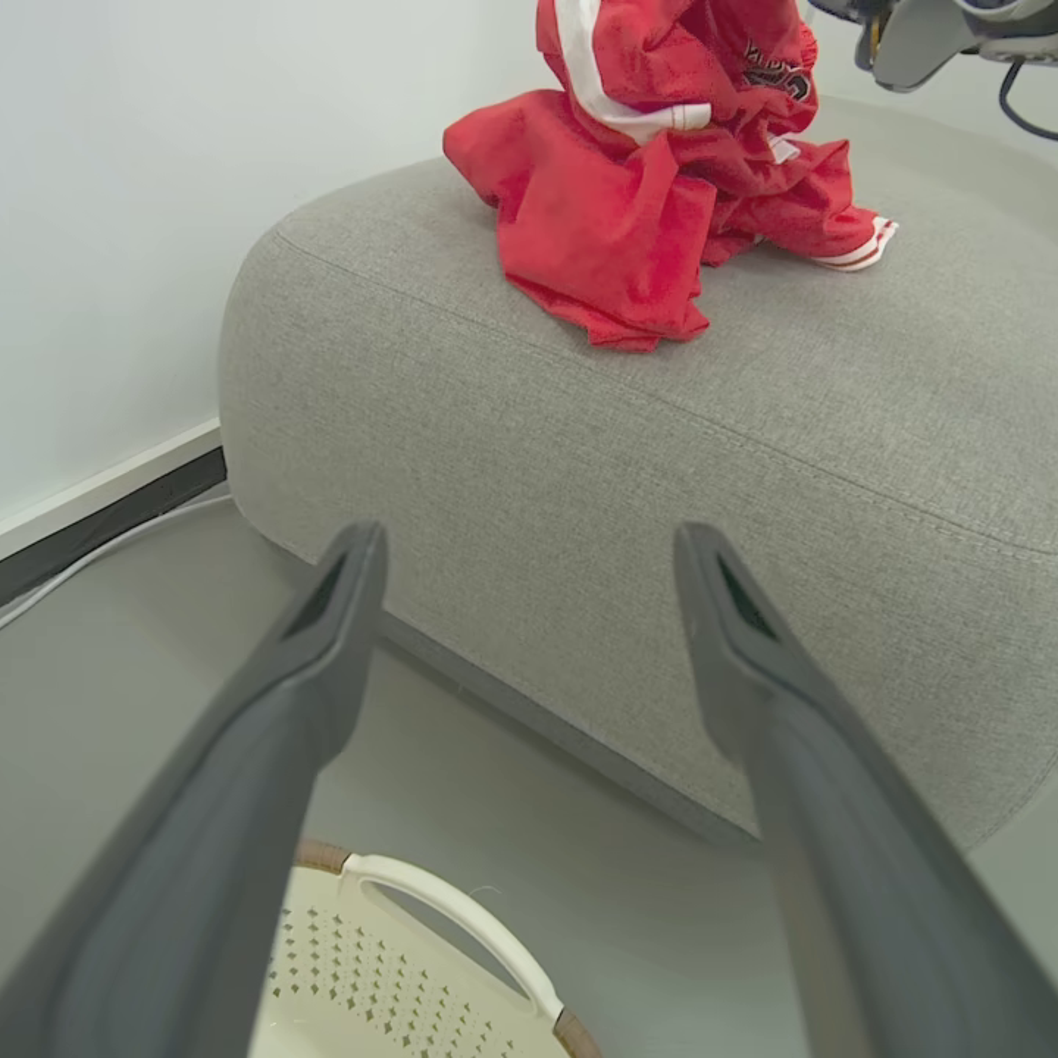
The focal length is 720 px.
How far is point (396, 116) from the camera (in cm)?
66.2
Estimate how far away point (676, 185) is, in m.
0.313
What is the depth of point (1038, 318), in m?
0.393
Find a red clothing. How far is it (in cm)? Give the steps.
Location: (623, 219)
Edge pixels: (495, 224), (814, 84)
Size in the image = √((814 − 495)² + (224 − 84)²) = 348 px
Physical size ≈ 16.6 cm
Depth = focal length × physical size ÷ size in the image = 720 × 16.6 ÷ 348 = 34.3 cm
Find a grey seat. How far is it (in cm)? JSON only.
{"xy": [742, 485], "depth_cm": 31.2}
